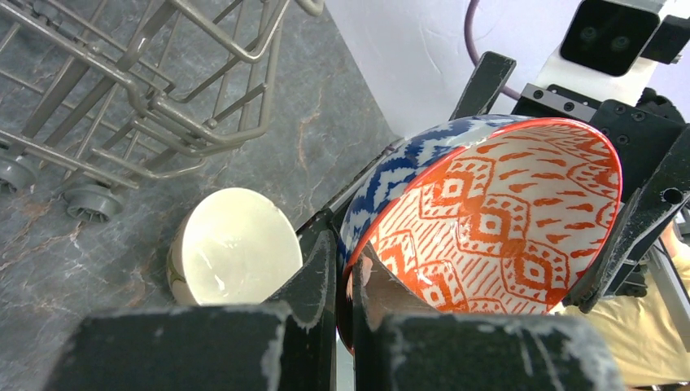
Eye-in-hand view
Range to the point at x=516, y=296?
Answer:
Approx. 16.2 cm
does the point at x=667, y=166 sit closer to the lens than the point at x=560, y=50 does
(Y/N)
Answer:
Y
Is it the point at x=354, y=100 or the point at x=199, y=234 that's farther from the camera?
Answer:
The point at x=354, y=100
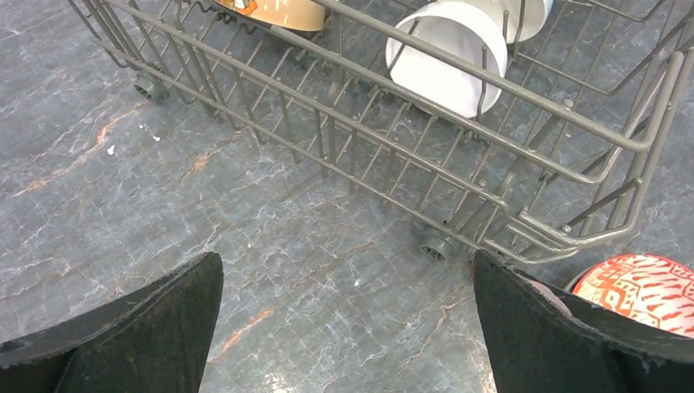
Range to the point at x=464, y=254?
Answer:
Approx. 40.3 cm
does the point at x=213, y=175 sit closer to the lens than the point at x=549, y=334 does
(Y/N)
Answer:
N
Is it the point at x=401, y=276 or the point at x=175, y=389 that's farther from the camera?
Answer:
The point at x=401, y=276
